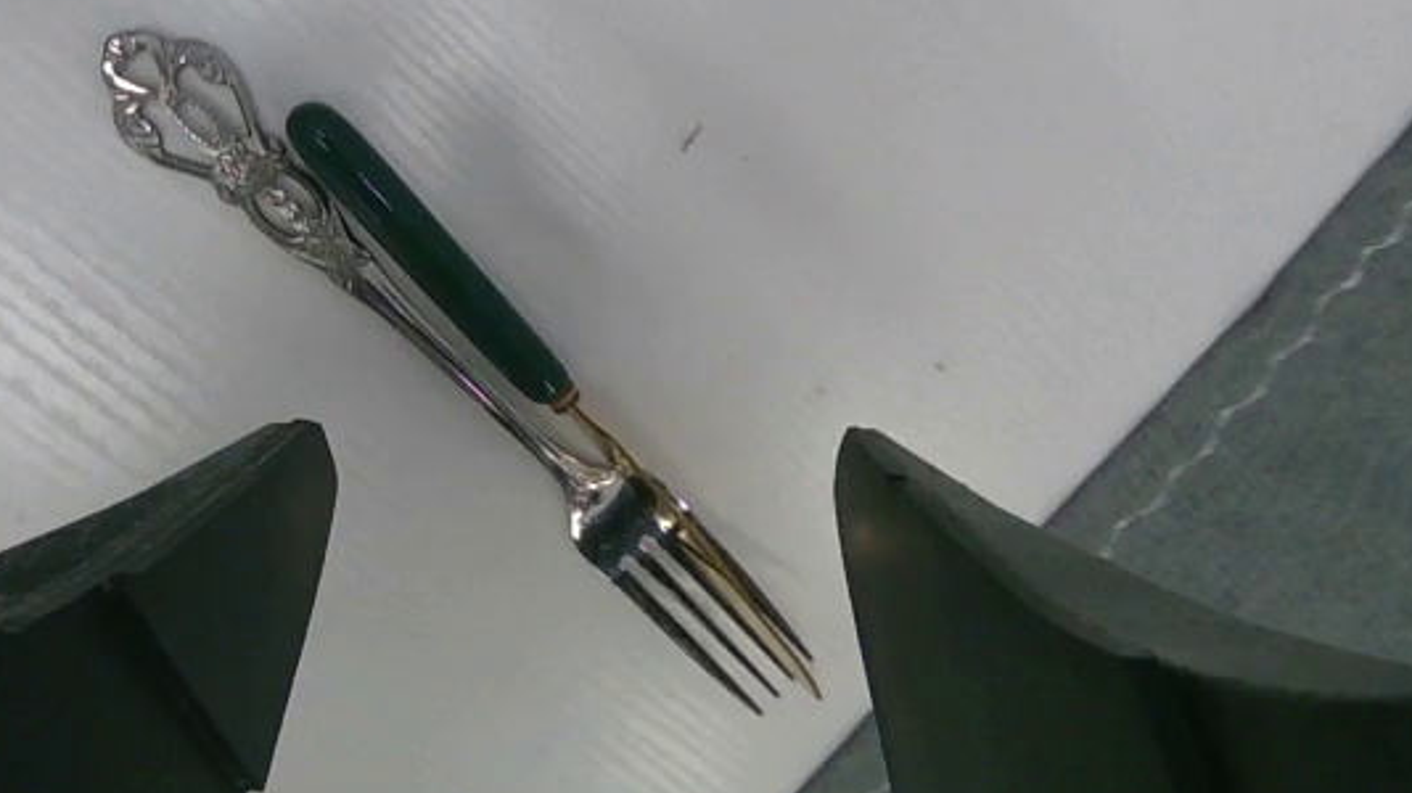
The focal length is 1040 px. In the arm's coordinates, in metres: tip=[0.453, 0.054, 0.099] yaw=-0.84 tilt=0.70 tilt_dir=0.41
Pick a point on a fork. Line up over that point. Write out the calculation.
Fork: at (186, 117)
Spot straight below the gripper: (500, 319)
Gap right in the picture: about -0.061 m
Gap up in the picture: about 0.043 m
Picture right, in the arm's axes = (cos(yaw), sin(yaw)) = (cos(-0.84), sin(-0.84)) = (0.667, -0.745)
Picture up, in the arm's axes = (-sin(yaw), cos(yaw)) = (0.745, 0.667)
Move = gap right * picture right + gap up * picture up = -0.061 * (0.667, -0.745) + 0.043 * (0.745, 0.667) = (-0.009, 0.074) m
Goal = tip + move = (0.453, 0.054) + (-0.009, 0.074) = (0.444, 0.128) m
Length of the move = sqrt((-0.009)^2 + 0.074^2) = 0.075 m
Lined up already (within 0.02 m)? 0.075 >= 0.02, so no
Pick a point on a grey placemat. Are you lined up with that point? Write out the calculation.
Grey placemat: at (1278, 490)
Spot straight below the gripper: (500, 319)
Gap right in the picture: about 0.229 m
Gap up in the picture: about -0.065 m
Picture right, in the arm's axes = (cos(yaw), sin(yaw)) = (cos(-0.84), sin(-0.84)) = (0.667, -0.745)
Picture up, in the arm's axes = (-sin(yaw), cos(yaw)) = (0.745, 0.667)
Move = gap right * picture right + gap up * picture up = 0.229 * (0.667, -0.745) + (-0.065) * (0.745, 0.667) = (0.104, -0.214) m
Goal = tip + move = (0.453, 0.054) + (0.104, -0.214) = (0.557, -0.160) m
Length of the move = sqrt(0.104^2 + (-0.214)^2) = 0.238 m
Lined up (within 0.02 m)? 0.238 >= 0.02, so no
